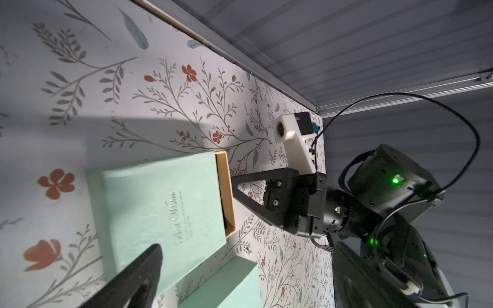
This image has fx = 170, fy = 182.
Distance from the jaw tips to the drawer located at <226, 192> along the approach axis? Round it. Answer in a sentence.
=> Counting only the direction the gripper points, the drawer located at <226, 192> is ahead of the jaw tips by 9cm.
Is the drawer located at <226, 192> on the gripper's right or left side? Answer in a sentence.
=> Relative to the end effector, the drawer located at <226, 192> falls on the left.
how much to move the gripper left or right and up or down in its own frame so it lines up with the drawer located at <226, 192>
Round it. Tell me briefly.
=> Shift 2cm left and 3cm down.
